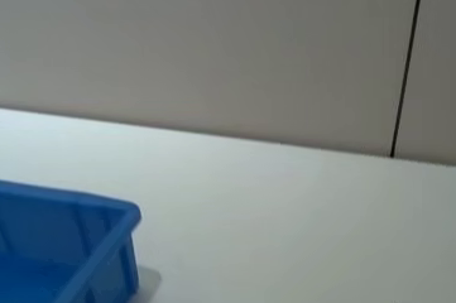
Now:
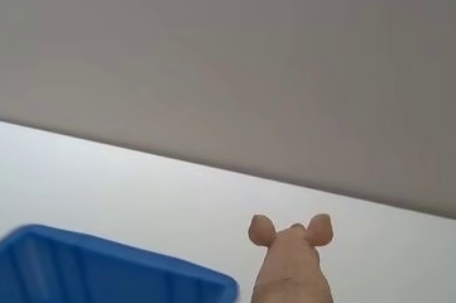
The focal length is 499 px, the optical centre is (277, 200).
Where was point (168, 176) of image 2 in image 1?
[87, 135]
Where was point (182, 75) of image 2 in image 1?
[90, 36]
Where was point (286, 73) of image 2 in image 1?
[188, 27]
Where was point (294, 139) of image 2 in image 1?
[204, 91]
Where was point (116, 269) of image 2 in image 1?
[27, 209]
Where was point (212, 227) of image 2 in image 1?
[129, 177]
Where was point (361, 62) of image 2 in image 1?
[255, 11]
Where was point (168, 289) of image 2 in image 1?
[77, 222]
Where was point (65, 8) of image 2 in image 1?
out of view
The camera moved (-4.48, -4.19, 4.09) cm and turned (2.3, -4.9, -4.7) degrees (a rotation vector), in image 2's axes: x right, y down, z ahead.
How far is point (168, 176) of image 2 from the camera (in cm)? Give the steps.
Same point in image 1: (87, 135)
Lens distortion: small
With the camera's turn undone = (87, 135) rotated by (-2.3, 4.9, 4.7) degrees = (140, 144)
Disparity in y = 144 - 176 = -32 px
Pixels from centre = 144 - 200 = -56 px
Depth = (focal length · move down - pixels from centre · move ahead) / disparity = (499 · (-4.19) - (-56) · 4.09) / (-32) = (-2090.81 - (-229.04)) / (-32) = -1861.77 / (-32) = 58.2 cm
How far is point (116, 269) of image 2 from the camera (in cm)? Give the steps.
Same point in image 1: (27, 209)
Lens distortion: small
With the camera's turn undone = (27, 209) rotated by (-2.3, 4.9, 4.7) degrees = (77, 210)
Disparity in y = 210 - 269 = -59 px
Pixels from centre = 210 - 200 = 10 px
Depth = (focal length · move down - pixels from centre · move ahead) / disparity = (499 · (-4.19) - 10 · 4.09) / (-59) = (-2090.81 - 40.9) / (-59) = -2131.71 / (-59) = 36.1 cm
